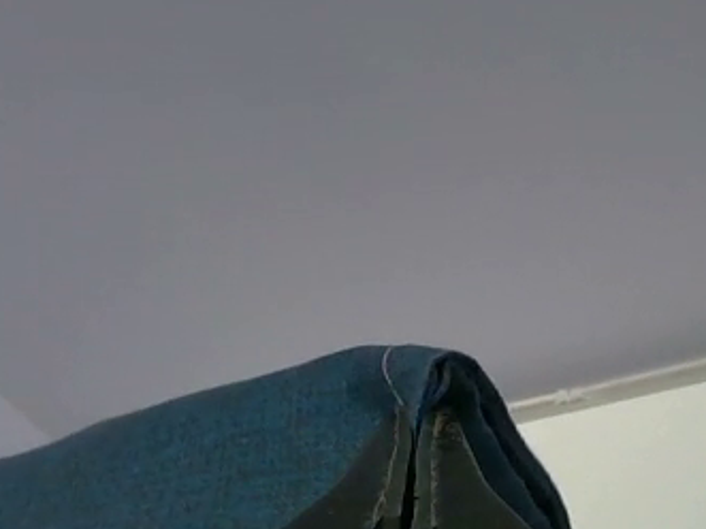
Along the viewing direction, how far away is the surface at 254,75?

656 millimetres

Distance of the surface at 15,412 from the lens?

1040 millimetres

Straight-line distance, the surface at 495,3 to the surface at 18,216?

493 millimetres

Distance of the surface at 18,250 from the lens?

852 millimetres

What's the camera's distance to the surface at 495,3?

569 millimetres

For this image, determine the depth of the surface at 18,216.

820 millimetres

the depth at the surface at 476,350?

780 millimetres

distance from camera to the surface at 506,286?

721 millimetres

